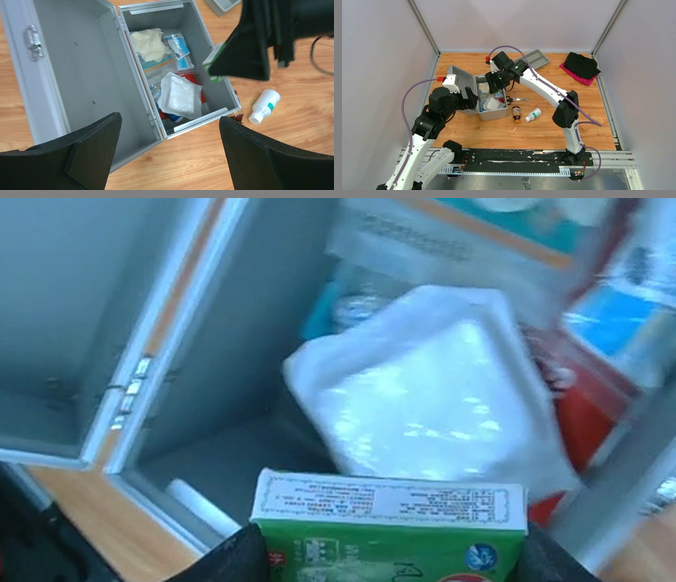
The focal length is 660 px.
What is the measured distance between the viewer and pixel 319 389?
274mm

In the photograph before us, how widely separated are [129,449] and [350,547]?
142mm

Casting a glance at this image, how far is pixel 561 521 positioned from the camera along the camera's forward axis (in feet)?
0.875

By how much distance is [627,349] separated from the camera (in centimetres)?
25.2

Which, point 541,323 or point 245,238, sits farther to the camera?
point 541,323

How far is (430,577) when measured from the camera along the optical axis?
5.19 inches

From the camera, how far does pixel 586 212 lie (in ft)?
0.752

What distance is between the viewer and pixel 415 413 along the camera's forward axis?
264mm

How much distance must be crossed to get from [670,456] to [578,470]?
0.375 ft

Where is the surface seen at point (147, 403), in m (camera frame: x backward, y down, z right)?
(-0.242, 0.005, -0.066)

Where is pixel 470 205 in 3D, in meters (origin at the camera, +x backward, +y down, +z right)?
(-0.244, -0.068, 0.049)

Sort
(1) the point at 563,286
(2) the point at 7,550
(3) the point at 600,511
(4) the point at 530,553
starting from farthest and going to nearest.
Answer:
(2) the point at 7,550, (1) the point at 563,286, (3) the point at 600,511, (4) the point at 530,553

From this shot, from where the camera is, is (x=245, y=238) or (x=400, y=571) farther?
(x=245, y=238)

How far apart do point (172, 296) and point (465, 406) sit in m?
0.115

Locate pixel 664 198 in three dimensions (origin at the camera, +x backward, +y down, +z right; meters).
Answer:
(-0.230, -0.069, 0.118)

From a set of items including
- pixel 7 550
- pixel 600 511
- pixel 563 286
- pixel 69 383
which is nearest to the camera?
pixel 600 511

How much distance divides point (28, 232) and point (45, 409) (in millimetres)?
67

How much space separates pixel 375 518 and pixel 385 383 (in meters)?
0.138

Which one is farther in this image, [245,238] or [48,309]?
[48,309]

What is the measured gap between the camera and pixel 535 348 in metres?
0.267

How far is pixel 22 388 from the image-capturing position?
0.269 metres

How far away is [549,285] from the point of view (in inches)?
9.85

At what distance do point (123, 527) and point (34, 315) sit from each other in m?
0.196
